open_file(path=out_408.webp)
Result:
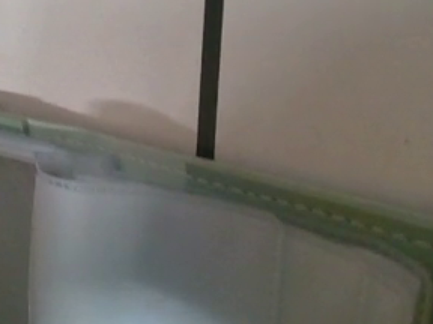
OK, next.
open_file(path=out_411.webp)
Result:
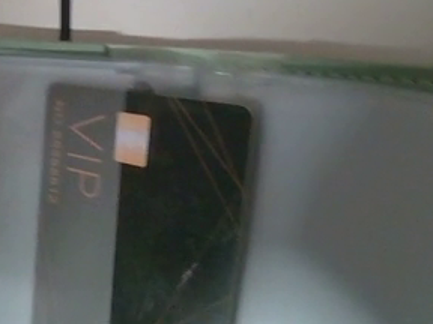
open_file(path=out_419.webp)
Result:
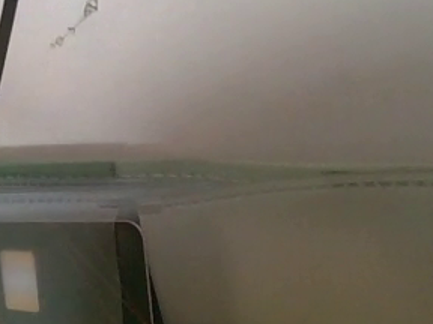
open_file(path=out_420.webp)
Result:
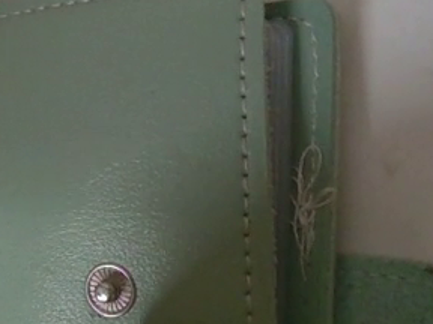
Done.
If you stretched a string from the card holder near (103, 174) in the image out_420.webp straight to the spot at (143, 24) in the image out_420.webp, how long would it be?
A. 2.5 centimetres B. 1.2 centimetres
A. 2.5 centimetres
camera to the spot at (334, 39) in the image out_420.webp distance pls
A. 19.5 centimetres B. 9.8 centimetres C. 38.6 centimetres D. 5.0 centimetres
B. 9.8 centimetres
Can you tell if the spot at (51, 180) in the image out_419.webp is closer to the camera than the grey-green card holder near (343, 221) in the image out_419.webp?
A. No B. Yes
A. No
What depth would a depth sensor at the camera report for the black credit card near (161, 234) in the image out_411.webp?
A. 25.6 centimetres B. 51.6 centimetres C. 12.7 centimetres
C. 12.7 centimetres
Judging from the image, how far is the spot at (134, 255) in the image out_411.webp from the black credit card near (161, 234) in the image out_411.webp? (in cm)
0.9 centimetres
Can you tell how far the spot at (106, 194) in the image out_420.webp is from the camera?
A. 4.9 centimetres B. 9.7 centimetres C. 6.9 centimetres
B. 9.7 centimetres
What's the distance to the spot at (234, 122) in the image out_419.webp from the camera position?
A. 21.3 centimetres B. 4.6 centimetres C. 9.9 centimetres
C. 9.9 centimetres
